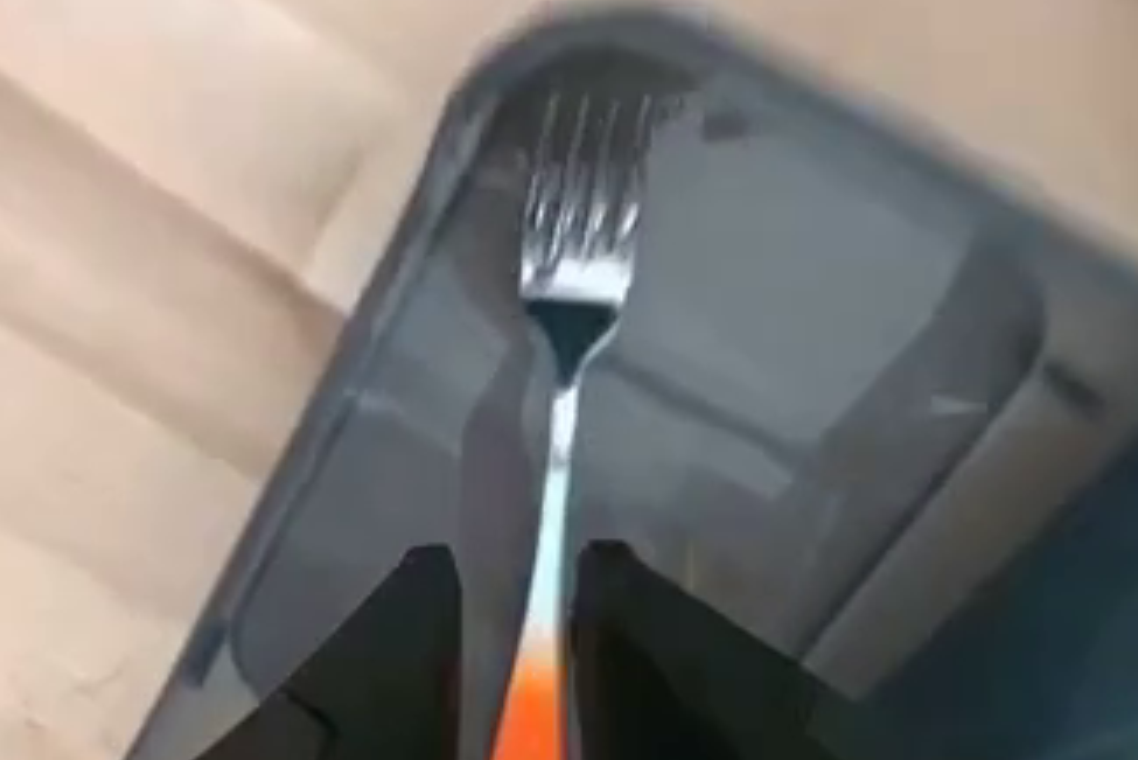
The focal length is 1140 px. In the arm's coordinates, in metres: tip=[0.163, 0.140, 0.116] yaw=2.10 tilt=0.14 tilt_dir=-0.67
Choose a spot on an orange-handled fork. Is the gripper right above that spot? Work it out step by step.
Orange-handled fork: pixel (586, 176)
Where the gripper would land: (558, 228)
Error right in the image ≈ 0.005 m
Error up in the image ≈ 0.011 m
Image right, in the arm's axes = (cos(yaw), sin(yaw)) = (cos(2.10), sin(2.10)) = (-0.505, 0.863)
Image up, in the arm's axes = (-sin(yaw), cos(yaw)) = (-0.863, -0.505)
Move = error right × image right + error up × image up = 0.005 × (-0.505, 0.863) + 0.011 × (-0.863, -0.505) = (-0.012, -0.001) m
Goal = tip + move = (0.163, 0.140) + (-0.012, -0.001) = (0.151, 0.139) m
Length of the move = √((-0.012)² + (-0.001)²) = 0.012 m
Lined up (within 0.02 m)? 0.012 < 0.02, so yes
